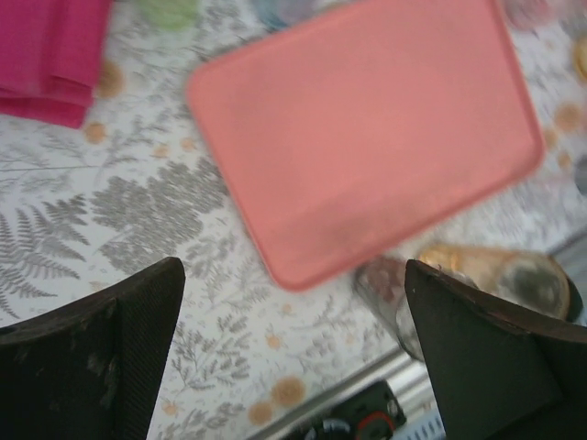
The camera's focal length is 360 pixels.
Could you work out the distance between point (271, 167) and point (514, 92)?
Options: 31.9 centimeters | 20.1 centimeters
31.9 centimeters
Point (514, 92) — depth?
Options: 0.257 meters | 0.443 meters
0.443 meters
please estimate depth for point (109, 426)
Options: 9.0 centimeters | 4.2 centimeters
9.0 centimeters
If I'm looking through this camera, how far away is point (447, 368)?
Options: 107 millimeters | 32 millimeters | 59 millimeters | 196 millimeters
107 millimeters
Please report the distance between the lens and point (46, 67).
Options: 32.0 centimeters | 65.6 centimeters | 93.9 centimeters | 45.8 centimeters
32.0 centimeters
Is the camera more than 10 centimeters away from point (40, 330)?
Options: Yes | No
No
